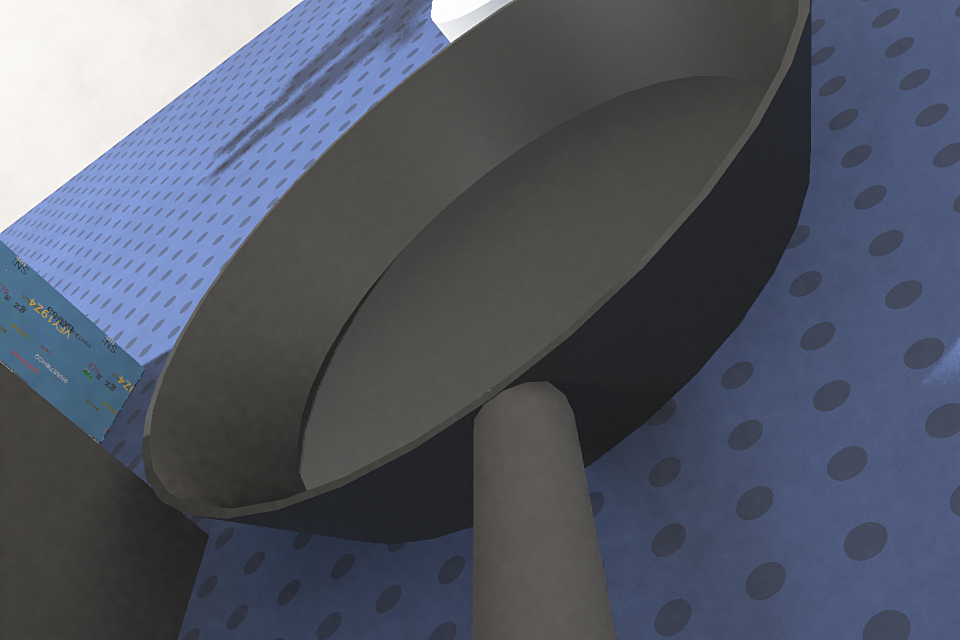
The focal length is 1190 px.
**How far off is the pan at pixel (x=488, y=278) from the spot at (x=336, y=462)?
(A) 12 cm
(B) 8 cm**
(B) 8 cm

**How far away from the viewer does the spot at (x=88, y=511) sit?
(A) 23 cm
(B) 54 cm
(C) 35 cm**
(C) 35 cm

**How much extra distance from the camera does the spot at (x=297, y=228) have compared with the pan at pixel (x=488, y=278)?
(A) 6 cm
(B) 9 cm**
(A) 6 cm

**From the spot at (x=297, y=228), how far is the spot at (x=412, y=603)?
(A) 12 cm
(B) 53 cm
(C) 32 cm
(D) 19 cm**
(D) 19 cm

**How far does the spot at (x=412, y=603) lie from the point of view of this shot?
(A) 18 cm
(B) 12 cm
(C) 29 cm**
(C) 29 cm

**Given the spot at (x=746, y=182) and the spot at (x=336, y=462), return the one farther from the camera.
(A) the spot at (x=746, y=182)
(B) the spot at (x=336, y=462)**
(B) the spot at (x=336, y=462)

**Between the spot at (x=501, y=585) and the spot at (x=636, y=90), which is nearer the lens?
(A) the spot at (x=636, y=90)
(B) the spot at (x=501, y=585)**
(B) the spot at (x=501, y=585)

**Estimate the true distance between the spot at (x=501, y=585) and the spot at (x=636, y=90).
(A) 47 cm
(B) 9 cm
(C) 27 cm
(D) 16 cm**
(C) 27 cm

